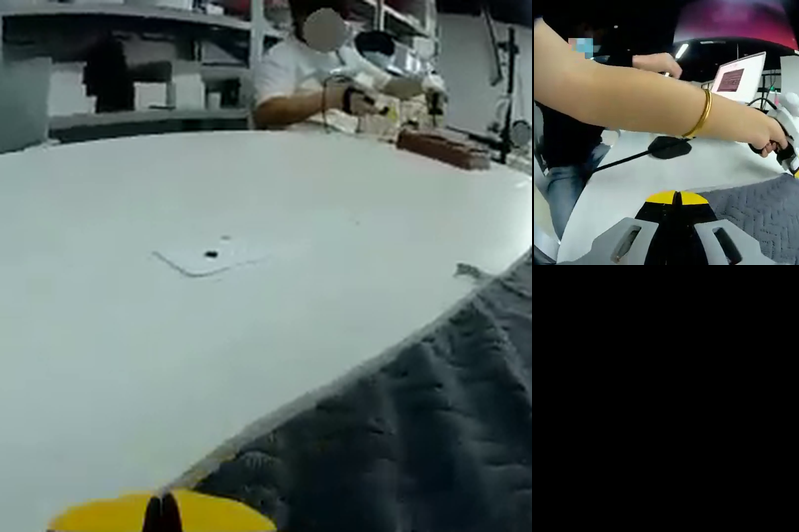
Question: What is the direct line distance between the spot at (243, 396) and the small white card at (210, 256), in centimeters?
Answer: about 15.5 centimeters

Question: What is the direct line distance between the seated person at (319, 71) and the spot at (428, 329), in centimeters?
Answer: about 160.2 centimeters

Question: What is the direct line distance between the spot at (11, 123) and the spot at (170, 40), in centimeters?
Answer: about 193.3 centimeters

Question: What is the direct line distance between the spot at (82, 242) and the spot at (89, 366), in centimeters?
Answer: about 16.6 centimeters

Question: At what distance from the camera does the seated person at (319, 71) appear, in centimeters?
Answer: about 161.9 centimeters

